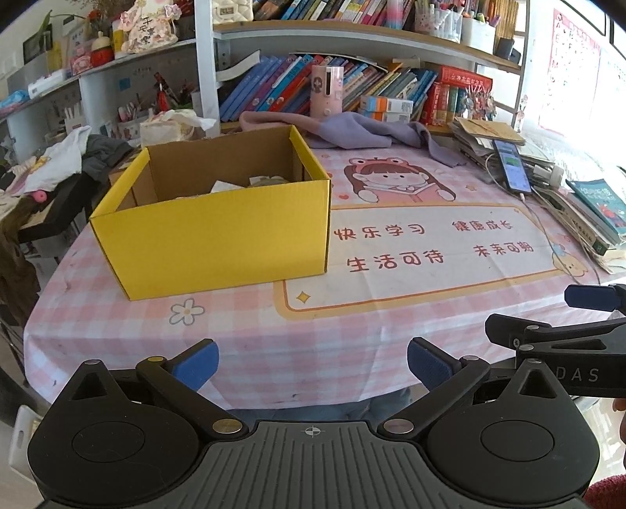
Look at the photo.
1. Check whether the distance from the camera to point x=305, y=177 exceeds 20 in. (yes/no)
no
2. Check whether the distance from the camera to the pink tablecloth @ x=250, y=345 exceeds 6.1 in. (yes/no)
yes
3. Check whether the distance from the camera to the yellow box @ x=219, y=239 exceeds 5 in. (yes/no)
yes
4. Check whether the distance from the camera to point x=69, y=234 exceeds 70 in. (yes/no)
no
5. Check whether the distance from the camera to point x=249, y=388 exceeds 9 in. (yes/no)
yes
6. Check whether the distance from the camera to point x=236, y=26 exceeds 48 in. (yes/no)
no
